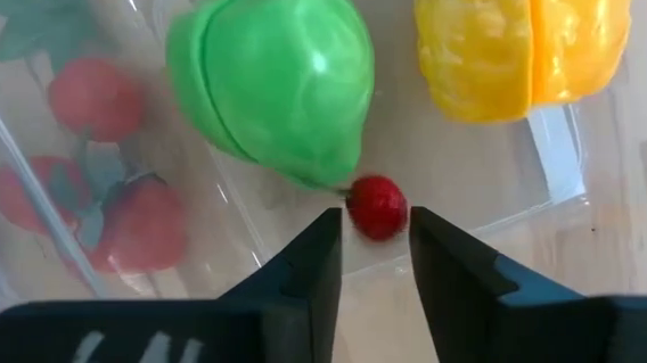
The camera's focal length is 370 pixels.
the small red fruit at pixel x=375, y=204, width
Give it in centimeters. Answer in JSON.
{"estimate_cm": 1.8}
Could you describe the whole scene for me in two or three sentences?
Two dark gripper fingers reach in from the bottom toward a small, round, dark red item in a clear plastic container. A glossy green pepper-like item and a yellow one are near the top, and more red fruit-like items with green leaves sit behind clear plastic on the left. A pale, wood-like surface shows at the lower right.
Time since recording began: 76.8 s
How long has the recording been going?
76.8 s
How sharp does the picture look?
Somewhat soft and blurry
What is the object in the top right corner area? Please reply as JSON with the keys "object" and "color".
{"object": "glossy, lobed item resembling a toy bell pepper", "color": "yellow"}
